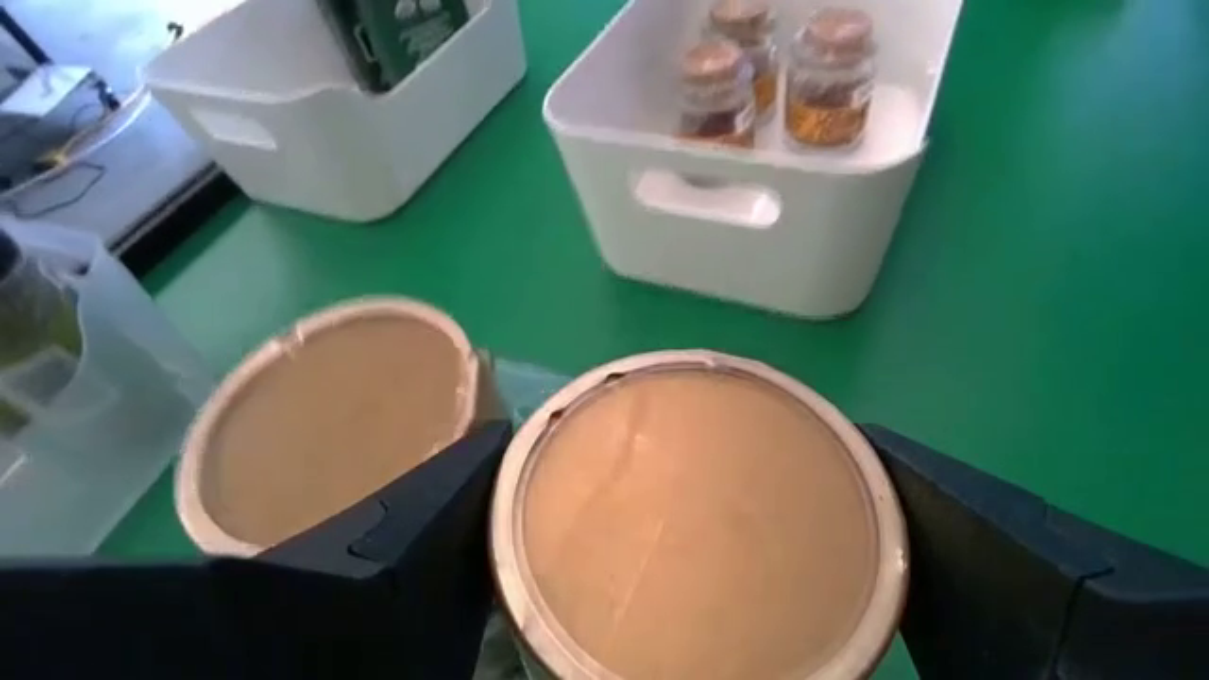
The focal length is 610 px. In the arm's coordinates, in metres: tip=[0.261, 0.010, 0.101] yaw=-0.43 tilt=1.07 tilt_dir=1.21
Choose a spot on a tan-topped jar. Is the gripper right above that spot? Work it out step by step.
Tan-topped jar: pixel (698, 514)
Spot straight below the gripper: (666, 453)
Error right in the picture ≈ 0.004 m
Error up in the picture ≈ -0.020 m
Picture right, in the arm's axes = (cos(yaw), sin(yaw)) = (cos(-0.43), sin(-0.43)) = (0.909, -0.417)
Picture up, in the arm's axes = (-sin(yaw), cos(yaw)) = (0.417, 0.909)
Move = error right * picture right + error up * picture up = 0.004 * (0.909, -0.417) + (-0.020) * (0.417, 0.909) = (-0.005, -0.020) m
Target = tip + move = (0.261, 0.010) + (-0.005, -0.020) = (0.256, -0.010) m
Length of the move = sqrt((-0.005)^2 + (-0.020)^2) = 0.021 m
Lined up (within 0.02 m)? 0.021 >= 0.02, so no
